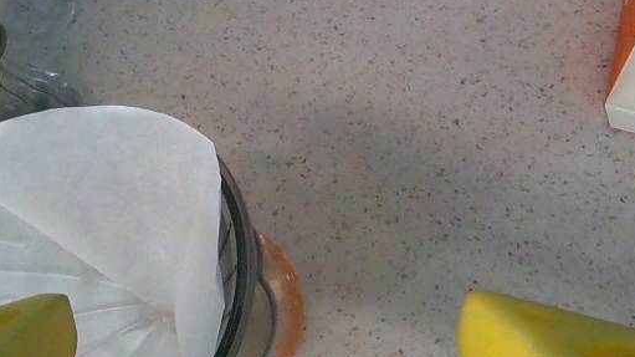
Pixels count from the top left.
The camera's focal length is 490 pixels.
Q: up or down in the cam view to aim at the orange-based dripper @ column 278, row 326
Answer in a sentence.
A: Going by the hand-eye camera, the hand must shift toward the orange-based dripper @ column 278, row 326 down.
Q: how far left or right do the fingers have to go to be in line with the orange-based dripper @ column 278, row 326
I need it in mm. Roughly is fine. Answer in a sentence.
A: Compared with the fingertips, the orange-based dripper @ column 278, row 326 sits off to the side by 10 mm to the right.
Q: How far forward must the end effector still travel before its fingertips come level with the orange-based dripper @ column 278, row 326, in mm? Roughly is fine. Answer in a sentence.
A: The approach depth from the fingertips to the orange-based dripper @ column 278, row 326 is about 131 mm.
